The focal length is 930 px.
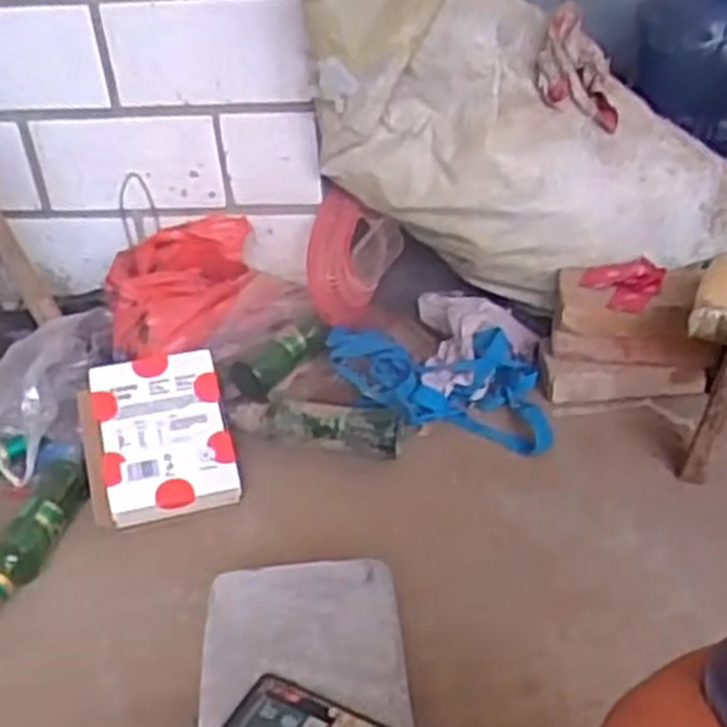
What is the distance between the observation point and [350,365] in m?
1.360

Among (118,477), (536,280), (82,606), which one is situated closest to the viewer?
(82,606)

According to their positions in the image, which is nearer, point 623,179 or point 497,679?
point 497,679

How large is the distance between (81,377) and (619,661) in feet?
2.730

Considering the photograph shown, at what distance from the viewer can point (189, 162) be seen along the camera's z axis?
140.2cm

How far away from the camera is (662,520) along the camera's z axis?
44.32 inches

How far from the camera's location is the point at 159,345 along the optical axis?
1330 mm

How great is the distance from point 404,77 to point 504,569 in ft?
2.075

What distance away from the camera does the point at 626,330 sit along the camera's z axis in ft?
4.007

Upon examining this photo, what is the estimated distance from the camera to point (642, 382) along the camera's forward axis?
1280mm

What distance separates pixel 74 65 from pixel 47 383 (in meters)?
0.484

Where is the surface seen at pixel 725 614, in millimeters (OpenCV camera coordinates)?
(399, 277, 1010)

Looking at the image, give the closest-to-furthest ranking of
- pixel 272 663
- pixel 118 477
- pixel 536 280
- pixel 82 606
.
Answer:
pixel 272 663 < pixel 82 606 < pixel 118 477 < pixel 536 280

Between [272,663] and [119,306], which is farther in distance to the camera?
[119,306]

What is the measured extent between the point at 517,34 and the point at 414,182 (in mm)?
235

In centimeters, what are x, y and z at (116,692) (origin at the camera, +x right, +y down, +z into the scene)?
(-27.4, 36.4, 101.4)

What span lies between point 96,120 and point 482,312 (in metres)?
0.624

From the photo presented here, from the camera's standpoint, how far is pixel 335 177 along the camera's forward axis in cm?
131.5

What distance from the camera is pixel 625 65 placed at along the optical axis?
1304 millimetres

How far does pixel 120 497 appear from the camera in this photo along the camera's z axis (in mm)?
1198

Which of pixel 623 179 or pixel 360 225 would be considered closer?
pixel 623 179

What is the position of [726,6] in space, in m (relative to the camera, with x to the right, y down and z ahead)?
(0.455, -0.447, 1.184)

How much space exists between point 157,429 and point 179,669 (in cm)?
34.1
